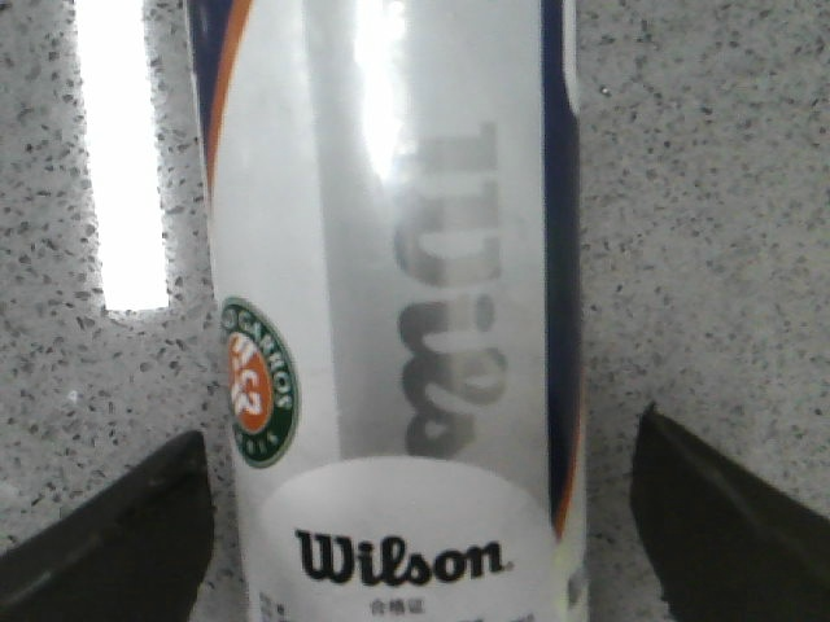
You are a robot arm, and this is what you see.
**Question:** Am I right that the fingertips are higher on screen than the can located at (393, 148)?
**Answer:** No.

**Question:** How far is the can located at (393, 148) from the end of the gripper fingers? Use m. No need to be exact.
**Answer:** 0.06 meters in a straight line.

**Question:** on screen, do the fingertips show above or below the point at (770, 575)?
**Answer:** The fingertips appear above the point at (770, 575) in the photo.

